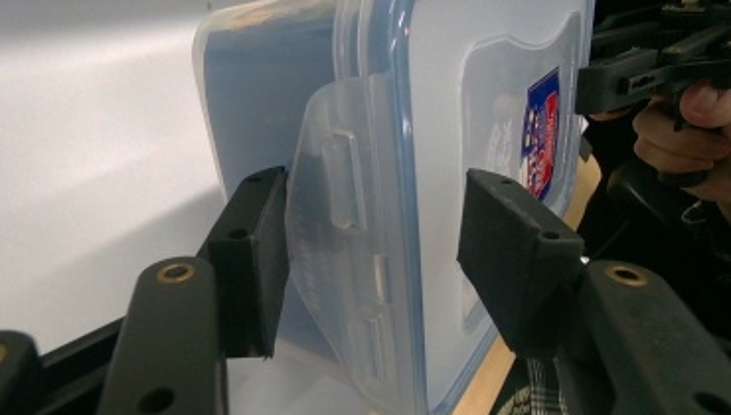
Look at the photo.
Which of the box at x=483, y=95 and pixel x=658, y=188 is the camera farther from? Reply in plain English.
Between the box at x=483, y=95 and pixel x=658, y=188, the more distant from the lens is pixel x=658, y=188.
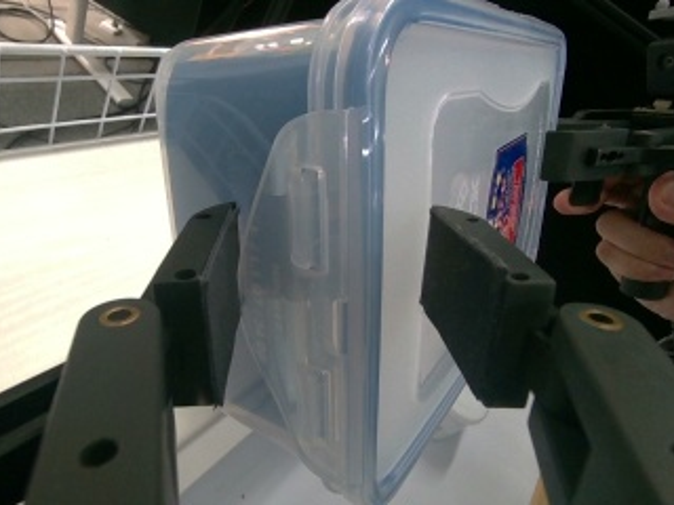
Which of the container at x=352, y=156 and pixel x=474, y=426 is the camera farther from? Reply in plain English.
Between the container at x=352, y=156 and pixel x=474, y=426, the more distant from the lens is pixel x=474, y=426.
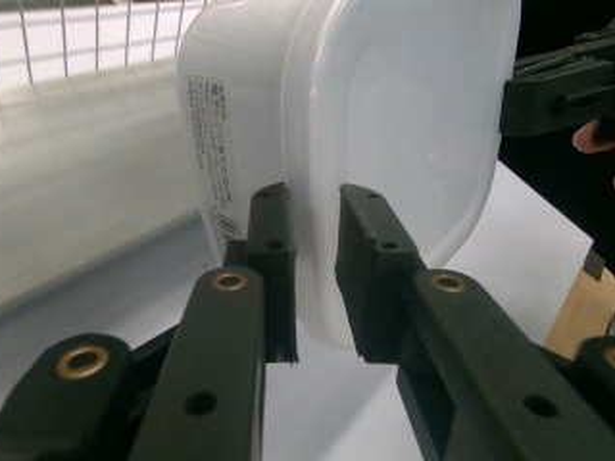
Which of pixel x=464, y=248 and pixel x=496, y=327 is the camera farther from? Reply in plain English.
Between pixel x=464, y=248 and pixel x=496, y=327, the more distant from the lens is pixel x=464, y=248.
